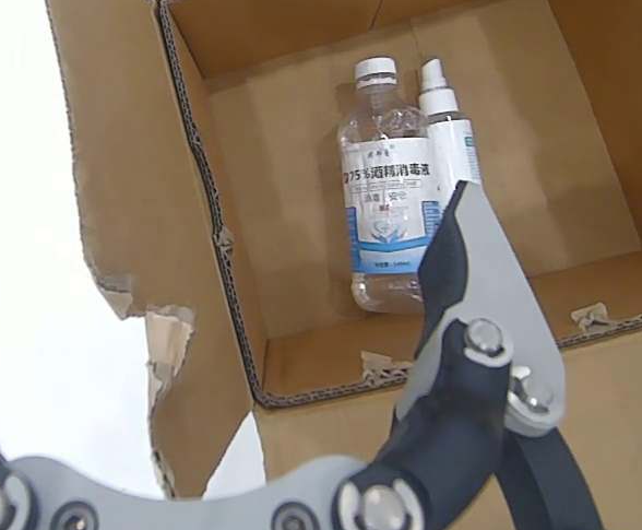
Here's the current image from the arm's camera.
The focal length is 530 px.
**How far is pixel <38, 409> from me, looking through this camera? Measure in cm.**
It's 42.9 cm away.

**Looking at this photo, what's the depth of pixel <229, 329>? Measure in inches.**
The depth is 10.8 in.

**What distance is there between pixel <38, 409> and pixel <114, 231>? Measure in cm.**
It comes to 34.1 cm.

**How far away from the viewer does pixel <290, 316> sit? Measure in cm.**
Roughly 43.4 cm.

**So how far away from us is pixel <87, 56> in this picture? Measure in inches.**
The camera is 6.6 in from pixel <87, 56>.

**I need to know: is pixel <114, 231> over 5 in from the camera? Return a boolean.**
true

